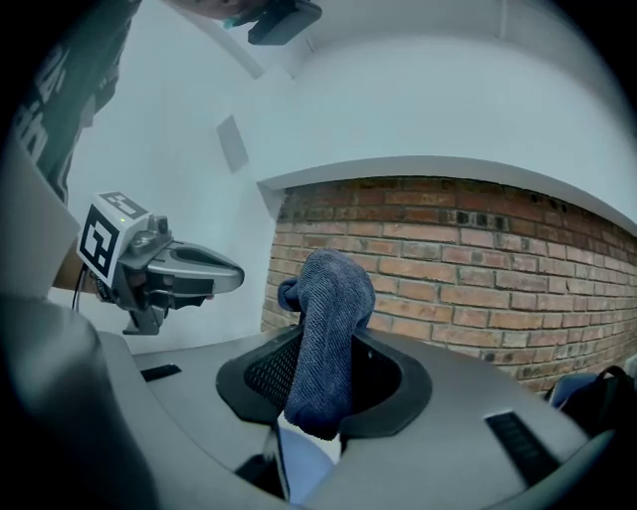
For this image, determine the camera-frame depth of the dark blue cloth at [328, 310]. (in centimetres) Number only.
9.0
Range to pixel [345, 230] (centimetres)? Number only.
57.8
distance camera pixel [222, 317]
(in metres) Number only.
0.505
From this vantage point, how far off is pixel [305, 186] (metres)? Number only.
0.708
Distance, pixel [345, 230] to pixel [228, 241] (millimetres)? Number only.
469
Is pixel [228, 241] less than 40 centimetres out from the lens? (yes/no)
no
